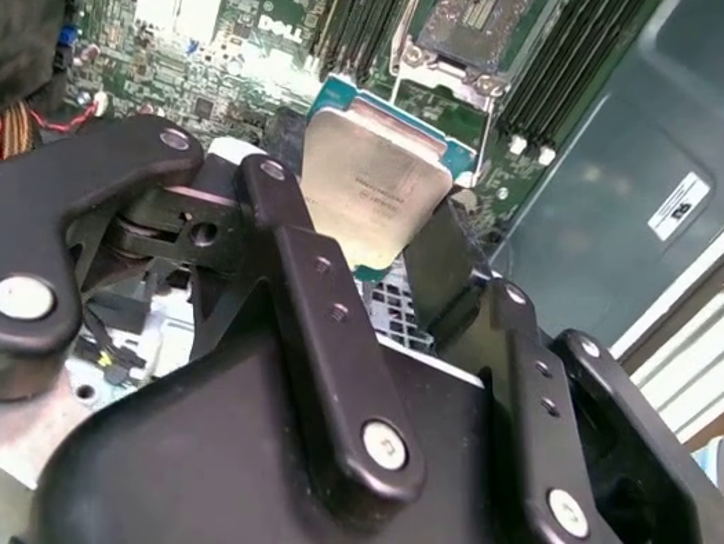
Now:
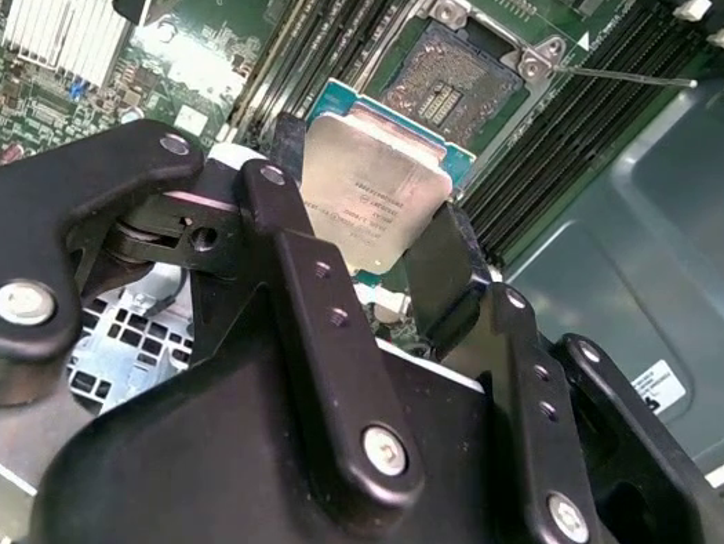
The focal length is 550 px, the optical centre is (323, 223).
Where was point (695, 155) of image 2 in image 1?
[705, 10]
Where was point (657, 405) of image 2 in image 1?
[688, 208]
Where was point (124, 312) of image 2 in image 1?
hidden
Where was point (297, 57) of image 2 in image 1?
out of view
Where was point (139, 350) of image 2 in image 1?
hidden
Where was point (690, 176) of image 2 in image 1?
[702, 28]
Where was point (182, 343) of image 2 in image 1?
hidden
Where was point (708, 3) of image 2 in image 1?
out of view
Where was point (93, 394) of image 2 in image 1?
hidden
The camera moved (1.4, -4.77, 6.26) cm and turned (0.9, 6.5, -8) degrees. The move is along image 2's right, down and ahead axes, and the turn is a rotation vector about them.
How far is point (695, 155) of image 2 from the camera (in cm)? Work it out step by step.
Match in image 1: (705, 10)
Lens distortion: small
Corrected for the turn = (705, 10) rotated by (-0.9, -6.5, 8) degrees = (640, 81)
Shift in y = 81 − 155 = -74 px
Pixels from centre = 81 − 223 = -142 px
Depth = (focal length × move down − pixels from centre × move ahead) / shift = (550 × (-4.77) − (-142) × 6.26) / (-74) = (-2623.5 − (-888.92)) / (-74) = -1734.58 / (-74) = 23.4 cm
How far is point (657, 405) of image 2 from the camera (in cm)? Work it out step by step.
Match in image 1: (688, 208)
Lens distortion: small
Corrected for the turn = (688, 208) rotated by (-0.9, -6.5, 8) degrees = (602, 261)
Shift in y = 261 − 405 = -144 px
Pixels from centre = 261 − 223 = 38 px
Depth = (focal length × move down − pixels from centre × move ahead) / shift = (550 × (-4.77) − 38 × 6.26) / (-144) = (-2623.5 − 237.88) / (-144) = -2861.38 / (-144) = 19.9 cm
